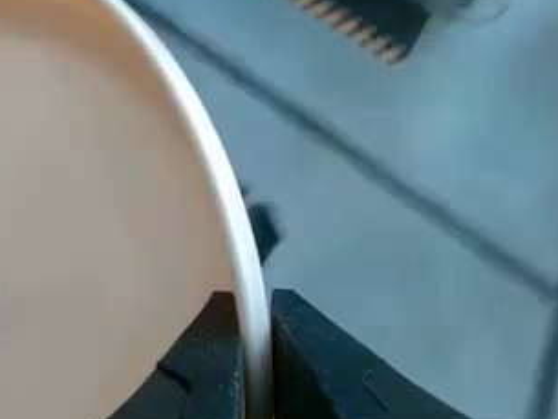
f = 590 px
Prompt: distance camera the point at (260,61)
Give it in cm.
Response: 203.3cm

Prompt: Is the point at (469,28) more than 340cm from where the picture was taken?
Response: No

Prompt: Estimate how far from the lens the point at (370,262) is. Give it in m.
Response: 1.744m

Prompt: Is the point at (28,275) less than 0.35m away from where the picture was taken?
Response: Yes

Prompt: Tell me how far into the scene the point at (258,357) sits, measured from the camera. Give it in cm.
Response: 8.9cm

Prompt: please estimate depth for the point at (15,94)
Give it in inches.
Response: 5.8in

